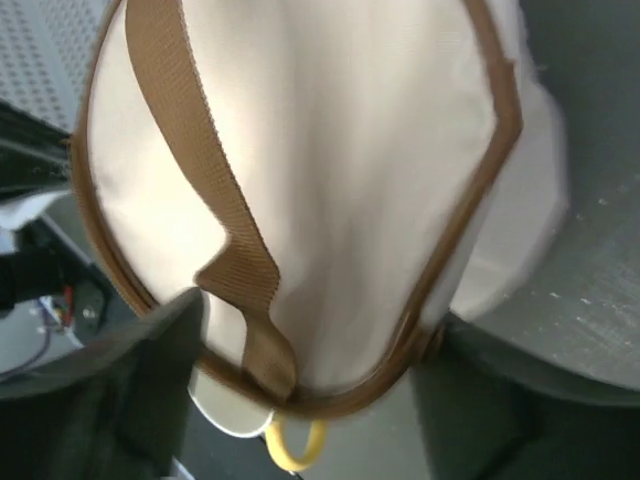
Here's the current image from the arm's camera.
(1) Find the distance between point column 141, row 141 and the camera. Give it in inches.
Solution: Close to 6.3 in.
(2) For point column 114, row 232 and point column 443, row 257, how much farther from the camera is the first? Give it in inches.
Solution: It's 2.9 in deeper.
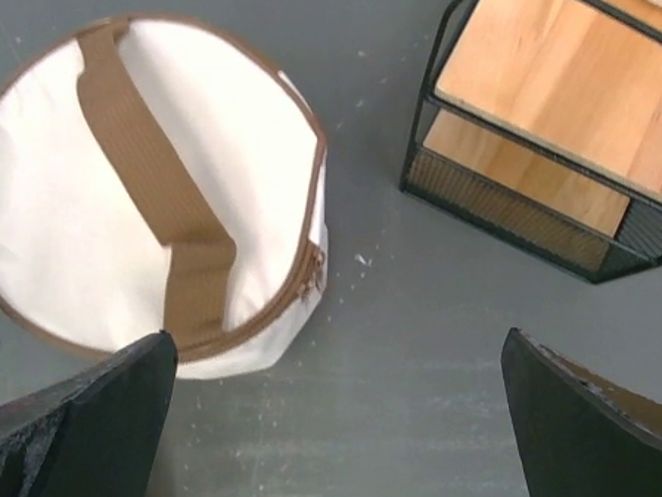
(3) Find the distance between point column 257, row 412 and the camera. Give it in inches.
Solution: Close to 16.1 in.
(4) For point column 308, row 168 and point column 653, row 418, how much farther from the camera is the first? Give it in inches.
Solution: It's 7.0 in deeper.
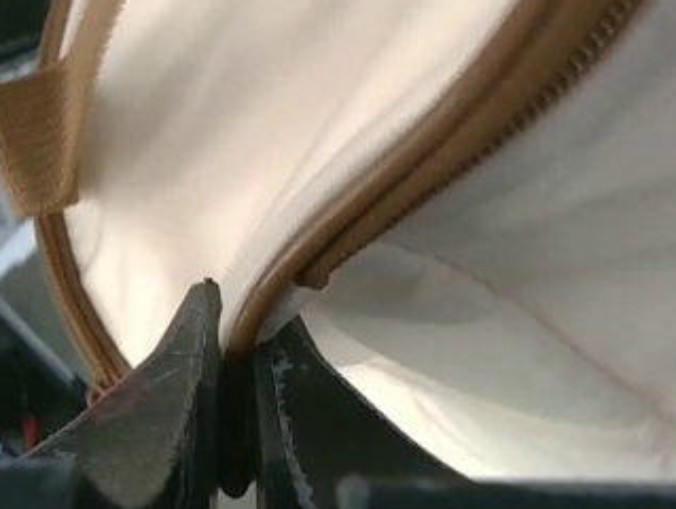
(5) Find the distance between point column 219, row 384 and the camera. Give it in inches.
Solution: Close to 4.1 in.
